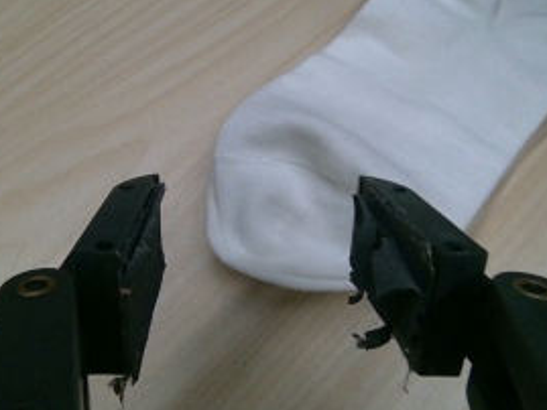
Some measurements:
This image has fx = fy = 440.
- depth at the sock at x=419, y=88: 7.0 inches
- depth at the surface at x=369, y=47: 7.2 inches
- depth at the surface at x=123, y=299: 2.8 inches
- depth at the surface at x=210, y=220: 5.6 inches
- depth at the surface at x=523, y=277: 3.0 inches
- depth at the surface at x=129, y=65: 7.0 inches
